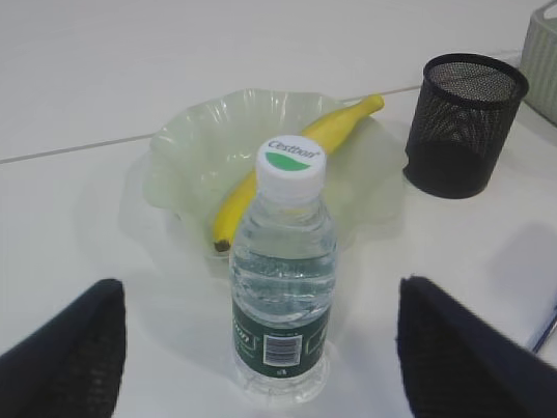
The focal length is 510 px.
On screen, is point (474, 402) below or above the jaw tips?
Below.
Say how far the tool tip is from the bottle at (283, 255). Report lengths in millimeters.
130 mm.
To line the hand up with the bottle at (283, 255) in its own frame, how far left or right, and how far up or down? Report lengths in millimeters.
Right: 12 mm, then down: 52 mm.
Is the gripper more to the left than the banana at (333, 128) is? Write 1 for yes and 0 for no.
1
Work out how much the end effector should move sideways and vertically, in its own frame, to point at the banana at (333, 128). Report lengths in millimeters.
Right: 67 mm, then down: 47 mm.
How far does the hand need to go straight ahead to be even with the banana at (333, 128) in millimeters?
336 mm.
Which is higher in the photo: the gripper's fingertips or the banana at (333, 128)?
The banana at (333, 128).
